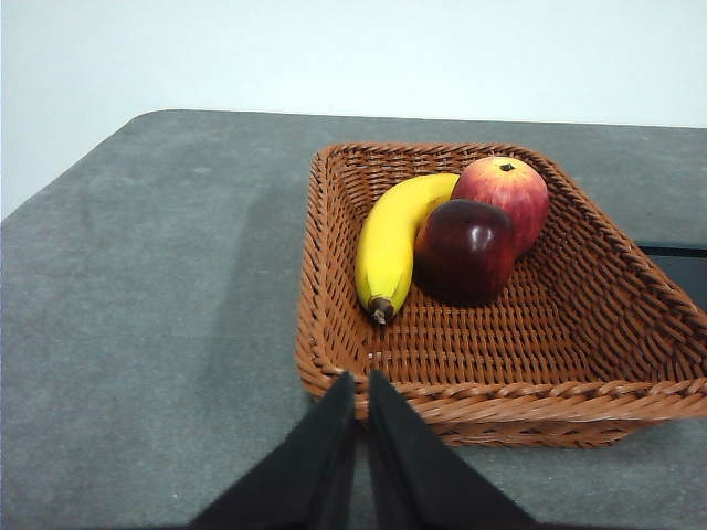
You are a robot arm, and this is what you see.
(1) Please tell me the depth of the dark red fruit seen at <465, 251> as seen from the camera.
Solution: 12.1 in.
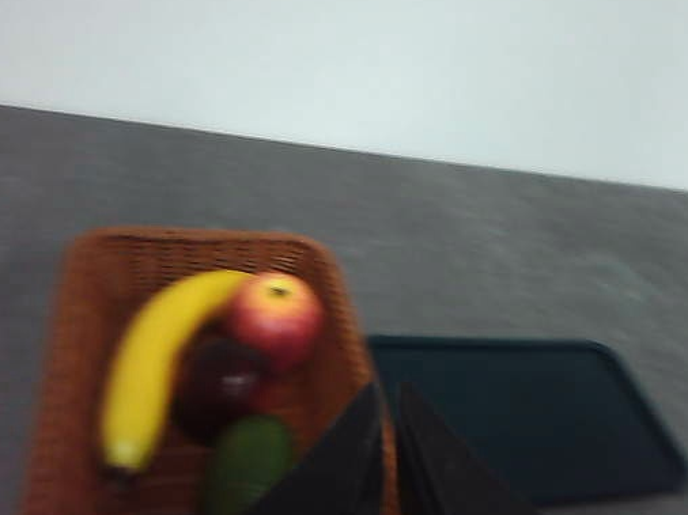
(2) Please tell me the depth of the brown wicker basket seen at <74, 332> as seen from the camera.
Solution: 15.7 in.
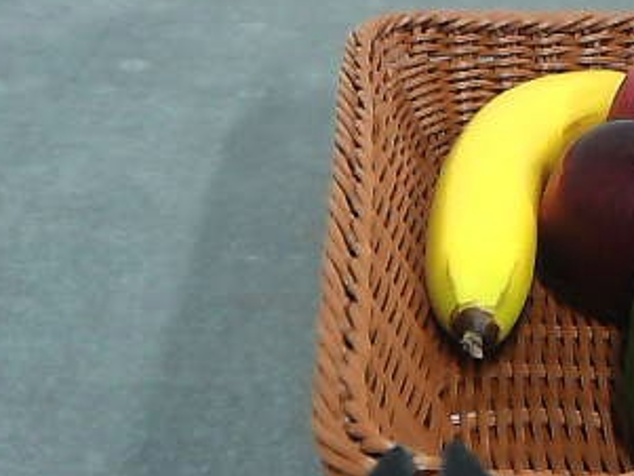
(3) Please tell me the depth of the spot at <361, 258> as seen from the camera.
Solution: 10.6 in.
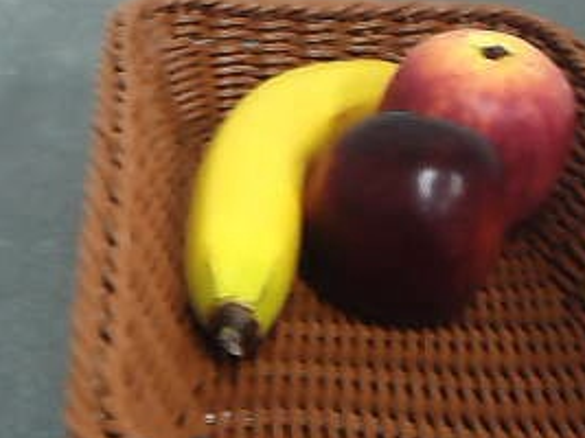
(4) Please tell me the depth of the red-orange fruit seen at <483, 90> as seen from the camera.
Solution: 13.9 in.
